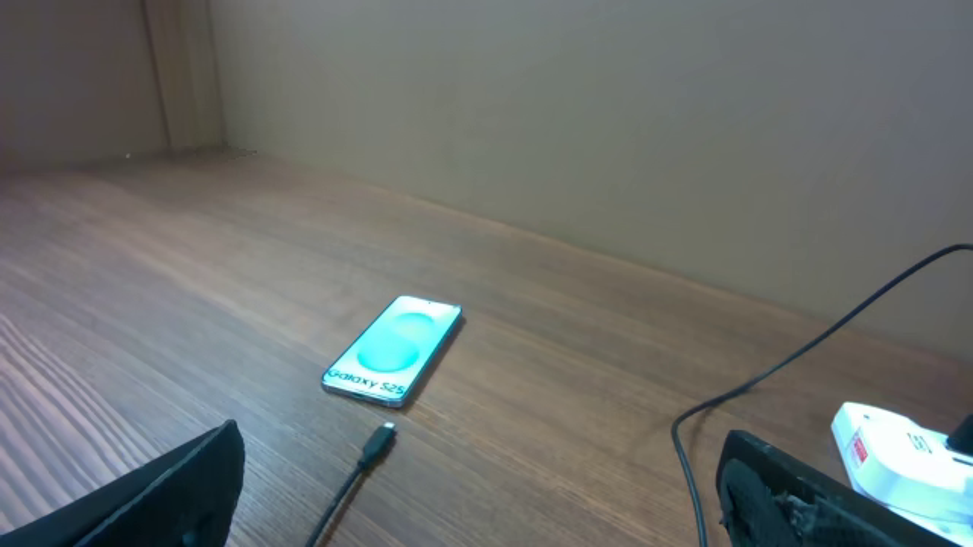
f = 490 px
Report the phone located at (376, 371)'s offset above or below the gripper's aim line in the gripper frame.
down 157 millimetres
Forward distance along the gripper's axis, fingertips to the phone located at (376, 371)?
242 millimetres
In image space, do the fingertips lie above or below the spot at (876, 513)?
above
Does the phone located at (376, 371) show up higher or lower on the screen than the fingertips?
higher
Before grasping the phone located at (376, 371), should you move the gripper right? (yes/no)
no
